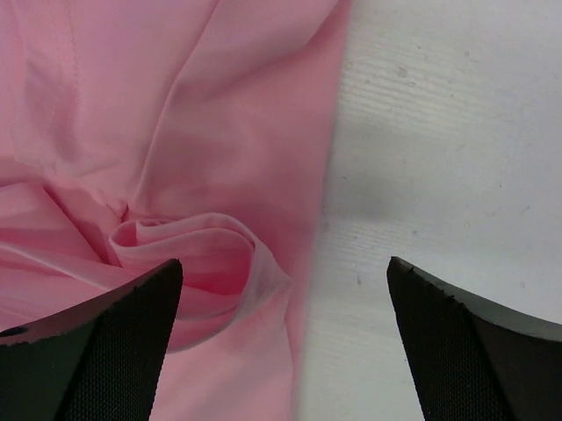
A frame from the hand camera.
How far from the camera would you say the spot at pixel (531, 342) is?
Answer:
63 millimeters.
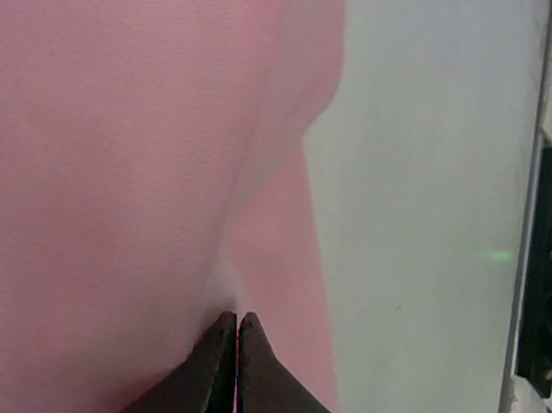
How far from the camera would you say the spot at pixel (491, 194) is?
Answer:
362 millimeters.
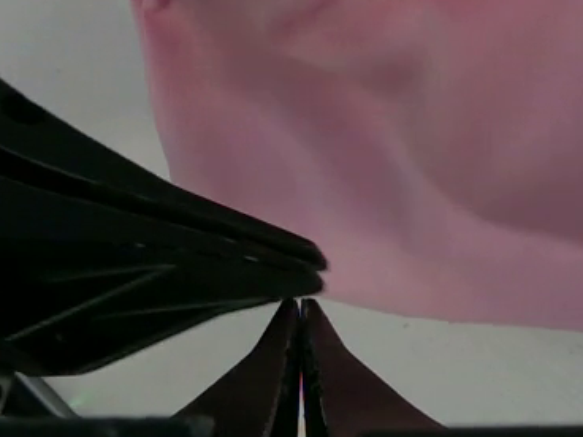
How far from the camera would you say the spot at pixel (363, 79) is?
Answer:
203 millimeters.
